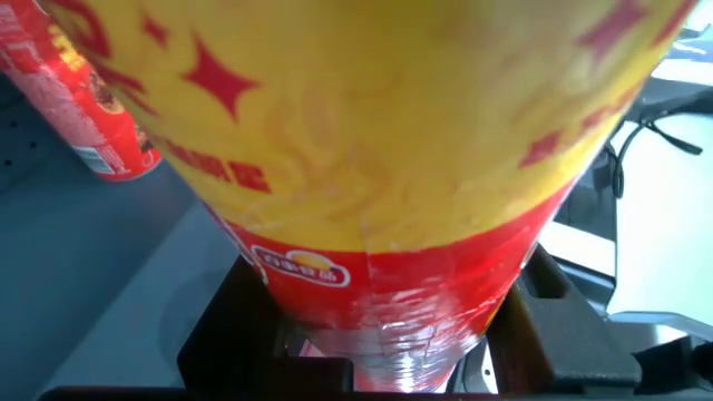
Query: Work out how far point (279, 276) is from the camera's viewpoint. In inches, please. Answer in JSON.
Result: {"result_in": 2.5}
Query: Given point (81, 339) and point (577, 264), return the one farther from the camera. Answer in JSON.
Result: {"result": "point (577, 264)"}
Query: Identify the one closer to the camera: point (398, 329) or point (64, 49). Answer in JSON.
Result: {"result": "point (398, 329)"}
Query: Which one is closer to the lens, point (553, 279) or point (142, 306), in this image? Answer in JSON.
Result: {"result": "point (553, 279)"}
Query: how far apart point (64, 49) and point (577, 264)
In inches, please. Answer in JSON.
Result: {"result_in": 18.3}
